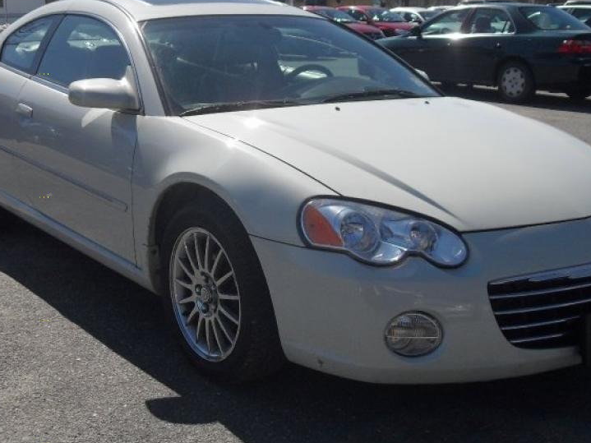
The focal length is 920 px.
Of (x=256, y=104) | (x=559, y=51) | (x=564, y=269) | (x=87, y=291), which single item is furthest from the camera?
(x=559, y=51)

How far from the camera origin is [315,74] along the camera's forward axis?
4.53 m

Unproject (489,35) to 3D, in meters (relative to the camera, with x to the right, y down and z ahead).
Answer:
(2.97, -2.85, 14.11)

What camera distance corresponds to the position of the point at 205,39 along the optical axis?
4409 mm

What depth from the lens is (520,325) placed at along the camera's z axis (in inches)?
123

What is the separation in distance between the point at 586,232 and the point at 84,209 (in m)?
2.35

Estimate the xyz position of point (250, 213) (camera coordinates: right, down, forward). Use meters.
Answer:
(-0.16, -0.03, 3.35)

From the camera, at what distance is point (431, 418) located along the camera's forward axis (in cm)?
341

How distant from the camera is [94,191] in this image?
4290 mm

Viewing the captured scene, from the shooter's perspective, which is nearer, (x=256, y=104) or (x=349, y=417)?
(x=349, y=417)

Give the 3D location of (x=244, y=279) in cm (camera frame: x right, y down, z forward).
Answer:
(-19, 21, 339)

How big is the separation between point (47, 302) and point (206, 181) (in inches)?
61.9

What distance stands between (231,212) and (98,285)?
172 centimetres

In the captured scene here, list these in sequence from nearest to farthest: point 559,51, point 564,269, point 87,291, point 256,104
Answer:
point 564,269 → point 256,104 → point 87,291 → point 559,51

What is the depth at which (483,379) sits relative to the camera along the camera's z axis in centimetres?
317

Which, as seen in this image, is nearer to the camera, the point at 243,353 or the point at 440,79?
the point at 243,353

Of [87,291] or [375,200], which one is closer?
[375,200]

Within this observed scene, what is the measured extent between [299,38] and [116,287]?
5.37 feet

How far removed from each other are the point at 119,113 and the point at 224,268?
104 centimetres

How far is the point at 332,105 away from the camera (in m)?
4.16

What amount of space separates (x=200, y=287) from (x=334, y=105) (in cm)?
107

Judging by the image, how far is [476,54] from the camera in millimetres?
14257

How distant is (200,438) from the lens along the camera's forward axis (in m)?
3.26
